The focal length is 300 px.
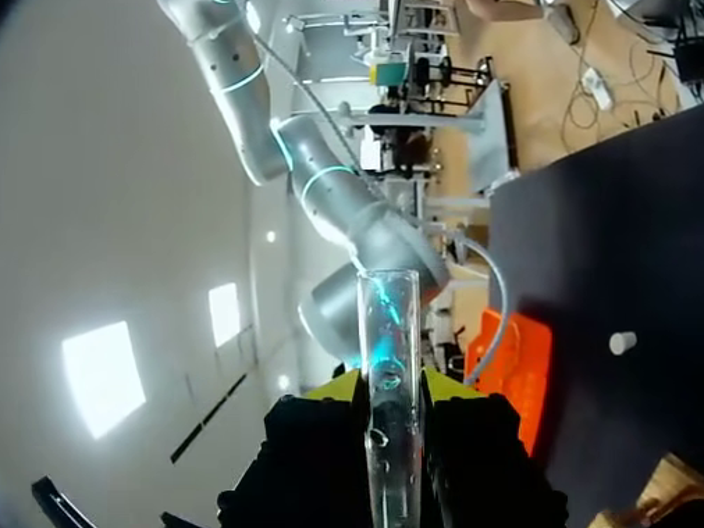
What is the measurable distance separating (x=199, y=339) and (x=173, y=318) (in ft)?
1.477

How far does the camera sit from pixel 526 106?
1464mm

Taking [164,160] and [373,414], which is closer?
[373,414]

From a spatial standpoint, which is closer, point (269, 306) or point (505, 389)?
point (505, 389)

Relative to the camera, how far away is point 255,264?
3804 millimetres

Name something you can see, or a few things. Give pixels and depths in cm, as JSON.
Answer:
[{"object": "test tube", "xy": [388, 323], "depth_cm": 10.2}]

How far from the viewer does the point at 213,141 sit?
268.9 centimetres

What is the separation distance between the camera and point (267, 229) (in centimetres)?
430.8

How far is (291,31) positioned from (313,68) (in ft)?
3.119

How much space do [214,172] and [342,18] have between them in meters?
3.386

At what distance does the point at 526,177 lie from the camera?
417mm

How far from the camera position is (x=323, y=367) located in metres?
5.407

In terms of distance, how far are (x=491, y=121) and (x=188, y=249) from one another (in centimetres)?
272.8

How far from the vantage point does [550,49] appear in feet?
3.443

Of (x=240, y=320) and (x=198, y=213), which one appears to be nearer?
(x=198, y=213)

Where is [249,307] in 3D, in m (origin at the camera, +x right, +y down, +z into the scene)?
(-1.367, 0.577, 3.749)

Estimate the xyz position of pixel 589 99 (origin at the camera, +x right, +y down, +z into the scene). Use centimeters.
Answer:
(105.8, -77.1, 86.7)

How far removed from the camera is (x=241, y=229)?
11.646 ft
